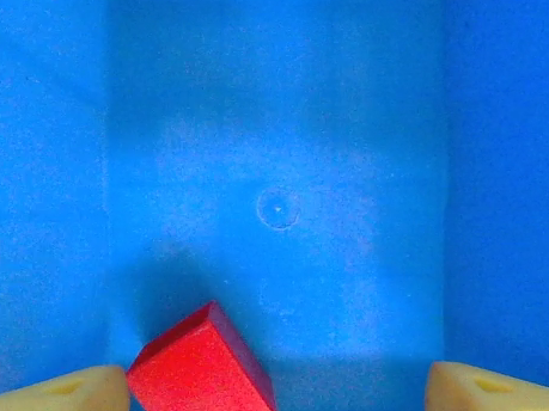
Prompt: Does the gap between the lens and the surface at (510,344) exceed 8.9 cm? Format: JSON
Response: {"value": true}

Prompt: Say the depth of the surface at (546,267). Report lengths in centimetres. Format: JSON
Response: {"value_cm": 12.3}

Prompt: Figure out whether the surface at (541,202) or the surface at (178,201) is nearer the camera. Format: JSON
Response: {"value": "surface at (541,202)"}

Prompt: Along the viewing direction, how far away is the surface at (257,54)? Report lengths in centimetres. Format: JSON
Response: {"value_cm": 17.4}

Prompt: How far are the surface at (510,344) and the surface at (113,208) from each other? Report lengths in centimetres. Format: JSON
Response: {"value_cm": 13.8}

Prompt: Depth reading at the surface at (434,99)? Report lengths in centimetres. Format: JSON
Response: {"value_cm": 17.8}

Prompt: What's the spatial distance between the surface at (434,99) and the surface at (546,267)? Report lengths in centimetres. Format: JSON
Response: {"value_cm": 7.9}

Prompt: Tell me how far into the scene the surface at (113,208) sits, measured from the camera. Report lengths in centimetres. Format: JSON
Response: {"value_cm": 16.9}

